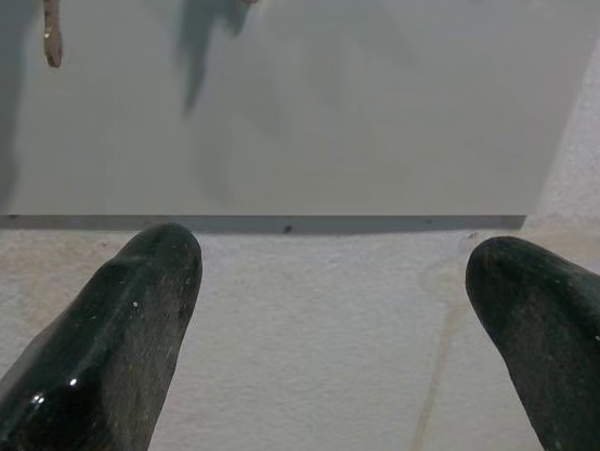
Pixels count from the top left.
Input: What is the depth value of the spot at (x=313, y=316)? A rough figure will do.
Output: The camera sees the spot at (x=313, y=316) at a depth of 24 centimeters.
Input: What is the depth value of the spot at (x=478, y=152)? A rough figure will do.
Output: The camera sees the spot at (x=478, y=152) at a depth of 22 centimeters.
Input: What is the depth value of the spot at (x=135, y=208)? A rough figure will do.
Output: The camera sees the spot at (x=135, y=208) at a depth of 18 centimeters.
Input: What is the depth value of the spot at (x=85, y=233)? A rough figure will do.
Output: The camera sees the spot at (x=85, y=233) at a depth of 18 centimeters.
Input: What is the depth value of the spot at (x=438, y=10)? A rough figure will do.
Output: The camera sees the spot at (x=438, y=10) at a depth of 18 centimeters.
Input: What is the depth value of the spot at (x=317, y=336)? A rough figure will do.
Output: The camera sees the spot at (x=317, y=336) at a depth of 25 centimeters.
